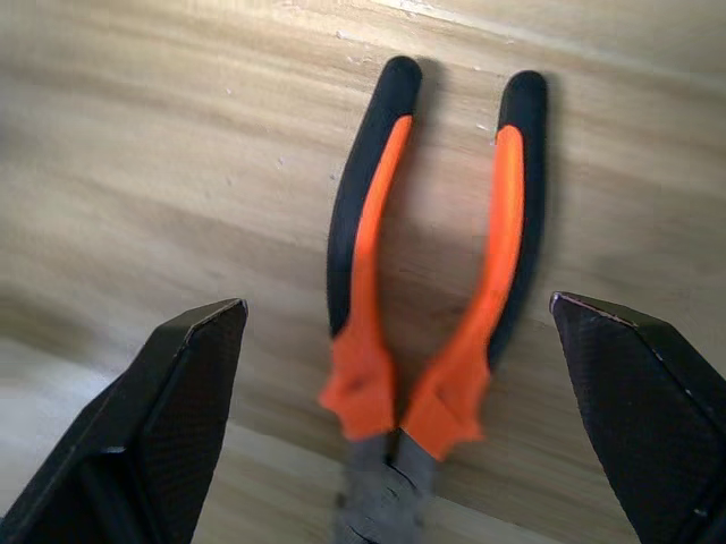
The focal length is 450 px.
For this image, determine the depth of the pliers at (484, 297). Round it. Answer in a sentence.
The pliers at (484, 297) sits 11 cm from the camera.
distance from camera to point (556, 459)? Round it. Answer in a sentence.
From the lens, point (556, 459) is about 13 cm away.
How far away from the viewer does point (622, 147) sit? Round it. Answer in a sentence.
From where the picture was taken, point (622, 147) is about 13 cm away.
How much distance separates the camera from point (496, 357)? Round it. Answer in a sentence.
In camera coordinates, point (496, 357) has a depth of 12 cm.
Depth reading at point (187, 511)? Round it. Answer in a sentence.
The z-distance from the camera to point (187, 511) is 7 cm.
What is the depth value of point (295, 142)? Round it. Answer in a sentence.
Point (295, 142) lies at roughly 14 cm from the camera.
